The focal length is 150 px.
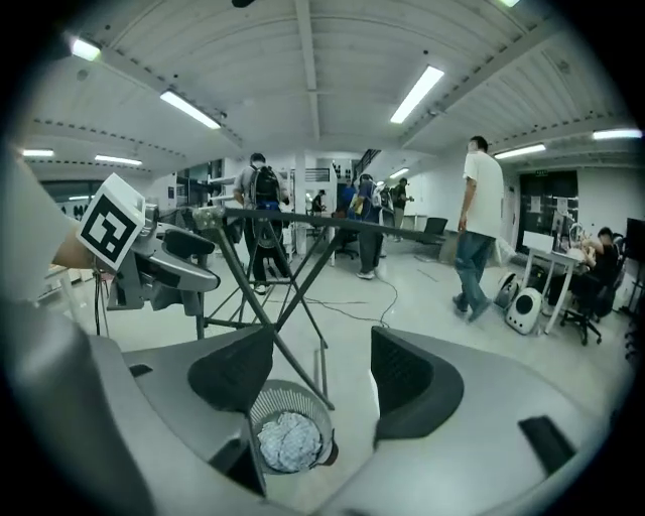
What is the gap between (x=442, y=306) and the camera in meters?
1.35

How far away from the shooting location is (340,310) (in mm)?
1420

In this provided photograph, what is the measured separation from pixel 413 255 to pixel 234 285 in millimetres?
3950

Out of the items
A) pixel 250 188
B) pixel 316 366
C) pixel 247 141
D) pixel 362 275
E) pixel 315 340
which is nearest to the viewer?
pixel 316 366

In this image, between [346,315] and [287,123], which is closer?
[346,315]

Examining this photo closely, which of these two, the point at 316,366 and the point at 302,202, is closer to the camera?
the point at 316,366

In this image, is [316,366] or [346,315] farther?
[346,315]

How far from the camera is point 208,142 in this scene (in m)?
2.63

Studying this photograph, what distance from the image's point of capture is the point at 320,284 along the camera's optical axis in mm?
2014

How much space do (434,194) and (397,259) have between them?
2.32 metres

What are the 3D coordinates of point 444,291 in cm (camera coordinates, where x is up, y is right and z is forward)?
(-50.2, 160.2, 165.6)

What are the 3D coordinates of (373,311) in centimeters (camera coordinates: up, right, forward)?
(-56.7, 48.6, 138.2)

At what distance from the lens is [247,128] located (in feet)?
8.25

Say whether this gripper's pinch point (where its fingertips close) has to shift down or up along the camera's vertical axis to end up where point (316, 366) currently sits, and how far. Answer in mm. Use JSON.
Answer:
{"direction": "down", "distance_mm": 652}

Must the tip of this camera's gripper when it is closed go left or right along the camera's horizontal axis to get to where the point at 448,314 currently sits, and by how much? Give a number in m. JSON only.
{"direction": "right", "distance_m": 1.259}

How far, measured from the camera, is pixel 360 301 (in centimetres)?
157.9

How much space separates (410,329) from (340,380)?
2.465 feet

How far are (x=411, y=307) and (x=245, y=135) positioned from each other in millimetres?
4531

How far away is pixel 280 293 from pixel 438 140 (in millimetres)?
4459

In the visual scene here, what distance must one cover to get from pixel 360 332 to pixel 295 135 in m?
4.07

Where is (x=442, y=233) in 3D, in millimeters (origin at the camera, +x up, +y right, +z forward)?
(467, 2733, 2930)

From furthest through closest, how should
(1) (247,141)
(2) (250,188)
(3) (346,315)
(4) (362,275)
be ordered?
(1) (247,141)
(4) (362,275)
(2) (250,188)
(3) (346,315)

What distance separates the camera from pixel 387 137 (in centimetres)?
293.5

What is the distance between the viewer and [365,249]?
6.980 ft

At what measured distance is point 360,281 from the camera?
2.10m

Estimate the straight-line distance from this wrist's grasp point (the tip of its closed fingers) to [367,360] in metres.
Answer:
1.03

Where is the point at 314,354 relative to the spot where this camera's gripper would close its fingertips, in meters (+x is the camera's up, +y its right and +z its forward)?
(-0.628, -0.050, 0.809)
